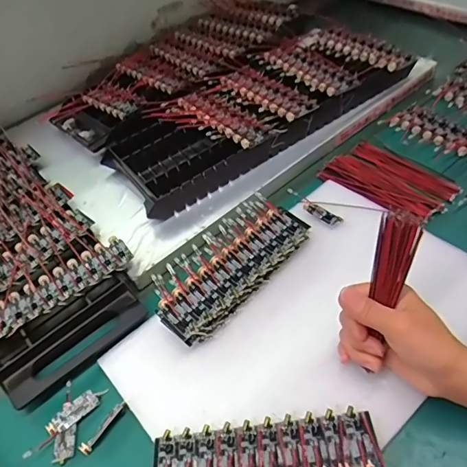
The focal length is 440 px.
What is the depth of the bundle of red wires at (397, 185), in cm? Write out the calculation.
Edges: (334, 157), (444, 207)
Real span: about 13.9 cm
Span in pixels = sqrt((444 - 334)^2 + (207 - 157)^2) = 121 px
Distance from the camera = focal length * real span / span in pixels = 440 * 13.9 / 121 = 50.5 cm
